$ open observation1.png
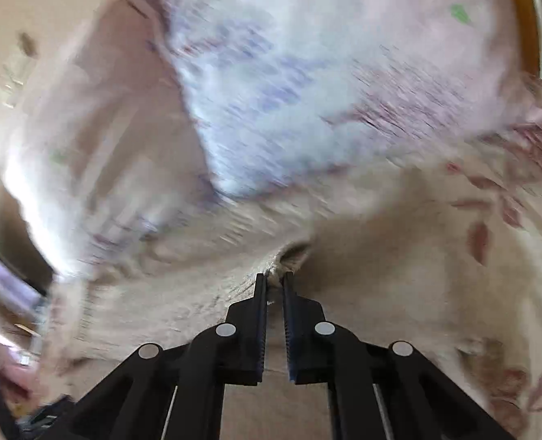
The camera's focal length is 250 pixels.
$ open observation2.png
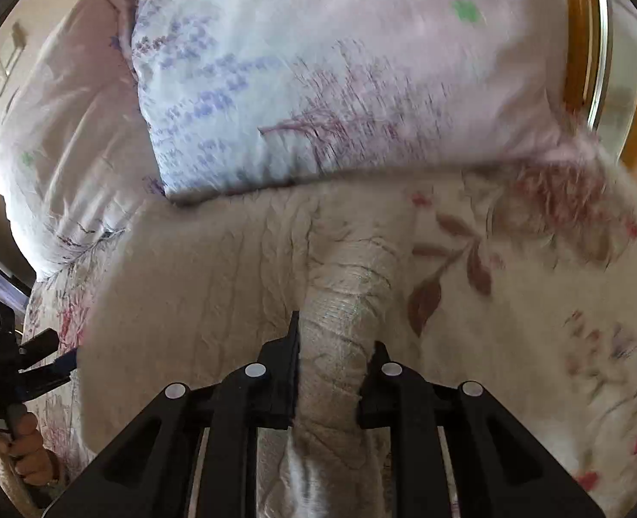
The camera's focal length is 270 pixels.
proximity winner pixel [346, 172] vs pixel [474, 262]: pixel [474, 262]
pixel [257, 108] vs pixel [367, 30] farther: pixel [257, 108]
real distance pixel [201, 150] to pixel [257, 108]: 6.5cm
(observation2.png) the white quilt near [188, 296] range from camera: 14.2cm
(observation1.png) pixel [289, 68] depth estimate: 18.9cm
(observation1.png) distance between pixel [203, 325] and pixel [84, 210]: 25.2cm
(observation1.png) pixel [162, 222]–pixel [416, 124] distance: 33.3cm
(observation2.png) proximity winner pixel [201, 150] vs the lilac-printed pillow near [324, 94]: the lilac-printed pillow near [324, 94]
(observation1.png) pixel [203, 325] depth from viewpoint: 21.1cm
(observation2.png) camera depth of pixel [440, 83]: 12.9cm
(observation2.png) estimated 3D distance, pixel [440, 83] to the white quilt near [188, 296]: 20.5cm
